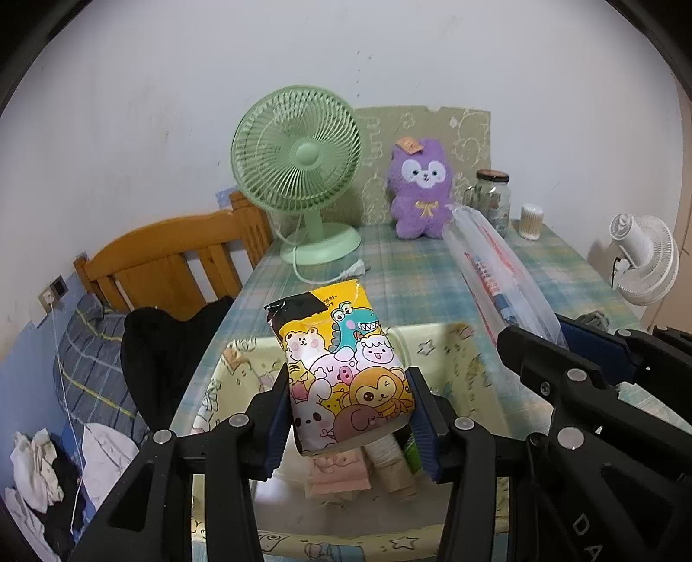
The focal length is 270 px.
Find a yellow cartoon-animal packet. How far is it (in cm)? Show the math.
Location: (342, 363)
Opposite edges: (289, 380), (395, 352)
Span in the image = sqrt((395 - 289)^2 + (380 - 352)^2) = 110 px
Actual span: about 4.5 cm
Depth = focal length * actual span / span in the image = 270 * 4.5 / 110 = 11.0 cm
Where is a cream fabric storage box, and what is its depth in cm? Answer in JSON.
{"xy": [472, 359], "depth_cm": 16.6}
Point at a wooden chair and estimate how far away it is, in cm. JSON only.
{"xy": [173, 264], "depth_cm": 67.5}
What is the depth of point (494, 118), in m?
0.43
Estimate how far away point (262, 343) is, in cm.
20.3
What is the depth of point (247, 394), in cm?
20.7
